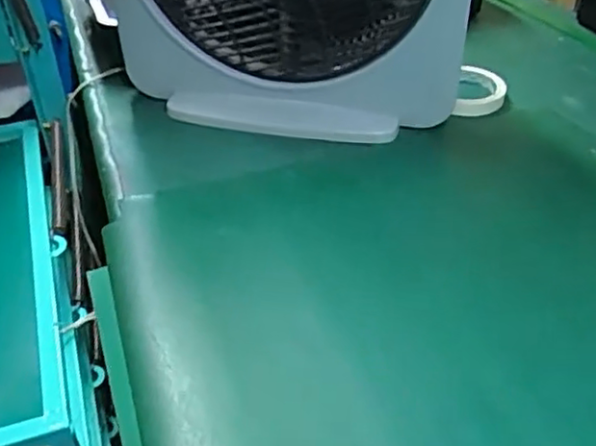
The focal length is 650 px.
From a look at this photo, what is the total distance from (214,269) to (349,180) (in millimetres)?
161

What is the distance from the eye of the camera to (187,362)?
0.461m

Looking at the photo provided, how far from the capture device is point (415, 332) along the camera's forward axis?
47.3 cm

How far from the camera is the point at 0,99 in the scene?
917mm

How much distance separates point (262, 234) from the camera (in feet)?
1.840

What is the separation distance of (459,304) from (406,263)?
53mm

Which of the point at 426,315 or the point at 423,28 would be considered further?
the point at 423,28

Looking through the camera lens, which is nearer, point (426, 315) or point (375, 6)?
point (426, 315)

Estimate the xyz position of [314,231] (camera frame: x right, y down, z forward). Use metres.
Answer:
(0.014, 0.007, 0.562)

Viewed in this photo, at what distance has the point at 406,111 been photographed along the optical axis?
0.678m

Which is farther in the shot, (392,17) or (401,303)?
(392,17)

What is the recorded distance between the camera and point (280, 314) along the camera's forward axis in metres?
0.499

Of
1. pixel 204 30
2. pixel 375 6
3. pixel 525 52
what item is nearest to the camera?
pixel 375 6

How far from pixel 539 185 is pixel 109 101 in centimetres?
48.0

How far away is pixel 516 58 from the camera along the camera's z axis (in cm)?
82.9

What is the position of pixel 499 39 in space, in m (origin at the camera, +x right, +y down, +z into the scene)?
(0.272, -0.248, 0.868)

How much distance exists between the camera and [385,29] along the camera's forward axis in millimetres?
622

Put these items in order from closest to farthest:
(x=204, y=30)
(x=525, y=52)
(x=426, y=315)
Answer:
(x=426, y=315) < (x=204, y=30) < (x=525, y=52)

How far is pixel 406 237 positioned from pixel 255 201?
0.142 metres

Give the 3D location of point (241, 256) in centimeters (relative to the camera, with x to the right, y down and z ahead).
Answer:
(-4.7, 2.8, 54.2)

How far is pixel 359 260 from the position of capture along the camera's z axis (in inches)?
20.89

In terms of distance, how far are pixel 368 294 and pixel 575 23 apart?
0.625m

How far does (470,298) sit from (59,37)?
0.688 m
